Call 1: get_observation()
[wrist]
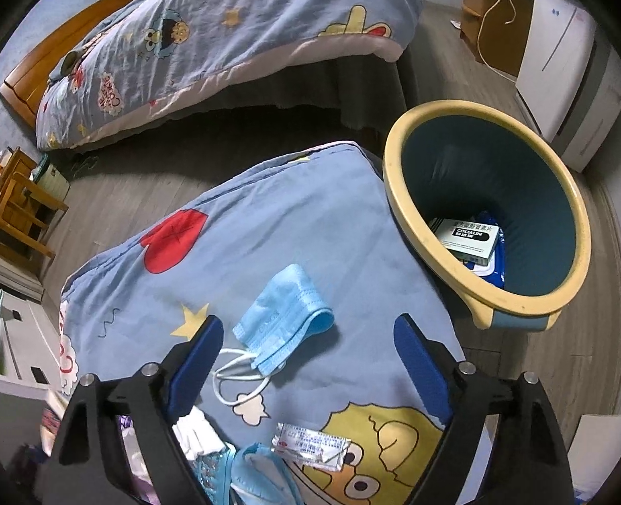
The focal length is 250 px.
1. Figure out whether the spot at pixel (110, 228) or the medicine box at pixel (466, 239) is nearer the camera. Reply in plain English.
Of the two, the medicine box at pixel (466, 239) and the spot at pixel (110, 228), the one nearest the camera is the medicine box at pixel (466, 239).
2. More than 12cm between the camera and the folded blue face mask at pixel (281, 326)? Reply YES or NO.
YES
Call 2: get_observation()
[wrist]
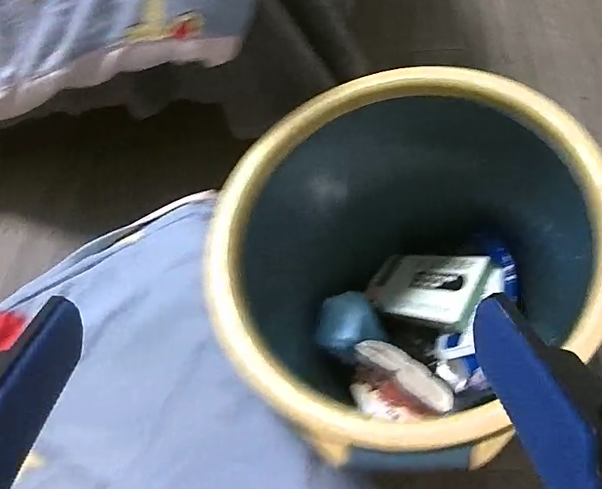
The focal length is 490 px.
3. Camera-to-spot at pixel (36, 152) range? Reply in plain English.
The distance from the camera to the spot at pixel (36, 152) is 85cm.
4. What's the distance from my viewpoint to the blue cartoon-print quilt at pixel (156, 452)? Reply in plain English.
The range from the camera to the blue cartoon-print quilt at pixel (156, 452) is 29cm.
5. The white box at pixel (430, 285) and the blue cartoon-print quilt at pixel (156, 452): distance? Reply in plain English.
Between the white box at pixel (430, 285) and the blue cartoon-print quilt at pixel (156, 452), the distance is 28cm.
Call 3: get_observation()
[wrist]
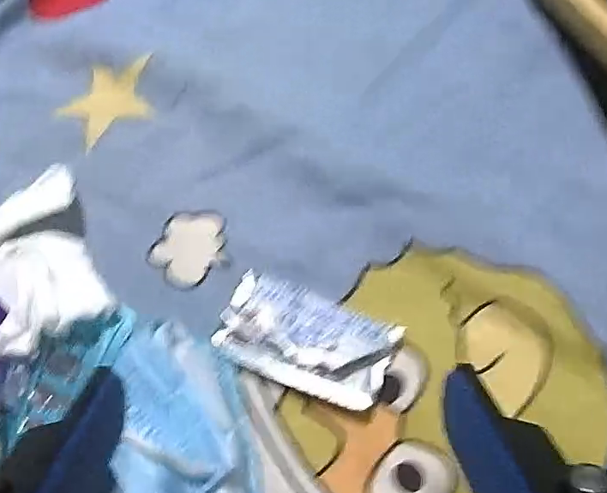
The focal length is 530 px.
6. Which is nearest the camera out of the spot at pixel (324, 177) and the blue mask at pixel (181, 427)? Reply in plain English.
Of the spot at pixel (324, 177) and the blue mask at pixel (181, 427), the shallower in depth is the blue mask at pixel (181, 427).
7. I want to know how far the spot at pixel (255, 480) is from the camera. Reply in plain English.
The depth of the spot at pixel (255, 480) is 16cm.
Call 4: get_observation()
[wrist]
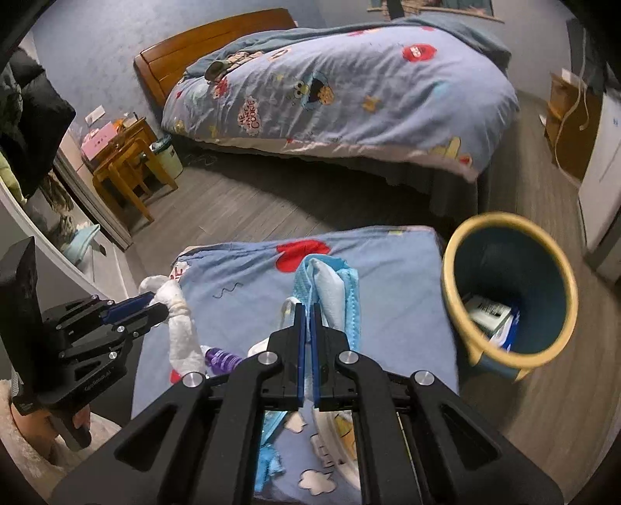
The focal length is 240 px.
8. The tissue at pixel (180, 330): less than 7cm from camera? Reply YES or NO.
NO
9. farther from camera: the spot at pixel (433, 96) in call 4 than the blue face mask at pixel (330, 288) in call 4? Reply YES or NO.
YES
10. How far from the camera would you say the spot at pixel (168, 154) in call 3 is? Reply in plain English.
The camera sees the spot at pixel (168, 154) in call 3 at a depth of 22cm.
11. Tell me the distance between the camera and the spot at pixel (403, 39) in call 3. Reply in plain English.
Seen from the camera, the spot at pixel (403, 39) in call 3 lies at a depth of 22cm.
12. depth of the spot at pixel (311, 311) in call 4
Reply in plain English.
The spot at pixel (311, 311) in call 4 is at a depth of 12cm.
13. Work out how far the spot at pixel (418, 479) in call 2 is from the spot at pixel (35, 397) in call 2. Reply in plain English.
As the crow flies, the spot at pixel (418, 479) in call 2 to the spot at pixel (35, 397) in call 2 is 45cm.
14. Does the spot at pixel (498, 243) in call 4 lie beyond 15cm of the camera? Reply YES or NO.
YES
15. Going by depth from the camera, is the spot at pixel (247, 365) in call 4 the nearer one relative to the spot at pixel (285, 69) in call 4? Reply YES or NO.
YES
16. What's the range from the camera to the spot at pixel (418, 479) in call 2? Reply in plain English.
The spot at pixel (418, 479) in call 2 sits 44cm from the camera.
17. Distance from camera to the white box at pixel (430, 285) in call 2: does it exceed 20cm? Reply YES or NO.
YES
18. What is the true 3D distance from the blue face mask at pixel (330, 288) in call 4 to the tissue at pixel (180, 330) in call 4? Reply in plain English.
The 3D distance between the blue face mask at pixel (330, 288) in call 4 and the tissue at pixel (180, 330) in call 4 comes to 14cm.
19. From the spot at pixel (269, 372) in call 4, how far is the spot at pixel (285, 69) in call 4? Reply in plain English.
The spot at pixel (285, 69) in call 4 lies at a distance from the spot at pixel (269, 372) in call 4 of about 79cm.
